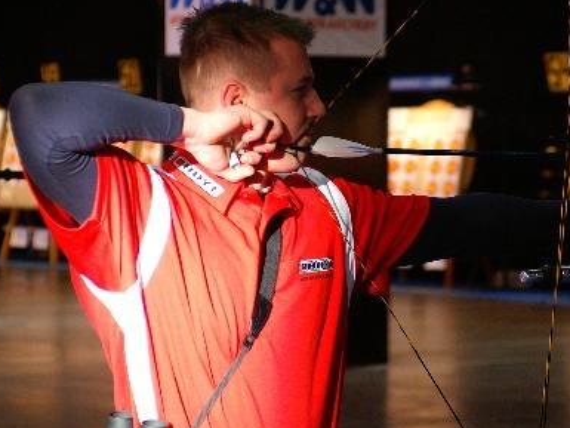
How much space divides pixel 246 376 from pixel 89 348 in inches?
258

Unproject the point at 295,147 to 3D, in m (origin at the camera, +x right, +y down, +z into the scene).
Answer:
(0.01, -0.07, 1.85)

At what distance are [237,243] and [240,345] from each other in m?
0.11

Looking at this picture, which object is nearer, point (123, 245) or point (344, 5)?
point (123, 245)

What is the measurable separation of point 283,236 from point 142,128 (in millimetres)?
265

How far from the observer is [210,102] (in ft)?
6.41

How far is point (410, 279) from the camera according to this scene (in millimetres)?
13237

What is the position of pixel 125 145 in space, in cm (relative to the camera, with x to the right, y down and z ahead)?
(-136, -58, 1473)

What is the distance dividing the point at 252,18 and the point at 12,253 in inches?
564

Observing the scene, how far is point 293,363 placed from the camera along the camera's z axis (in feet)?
6.28

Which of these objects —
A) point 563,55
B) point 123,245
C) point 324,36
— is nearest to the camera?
point 123,245

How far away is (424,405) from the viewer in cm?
646

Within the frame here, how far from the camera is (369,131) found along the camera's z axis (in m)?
7.40

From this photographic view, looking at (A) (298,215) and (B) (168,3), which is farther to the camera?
(B) (168,3)

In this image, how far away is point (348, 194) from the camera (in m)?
2.08

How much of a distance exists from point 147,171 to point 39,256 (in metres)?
13.7

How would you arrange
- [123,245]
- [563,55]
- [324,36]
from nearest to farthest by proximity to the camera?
[123,245], [324,36], [563,55]

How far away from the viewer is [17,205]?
15132mm

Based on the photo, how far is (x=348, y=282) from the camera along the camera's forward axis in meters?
2.04

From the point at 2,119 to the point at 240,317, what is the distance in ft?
46.2

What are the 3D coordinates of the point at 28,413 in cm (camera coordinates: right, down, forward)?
(-91, 71, 619)

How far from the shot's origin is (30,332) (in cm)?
905

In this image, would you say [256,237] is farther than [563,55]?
No
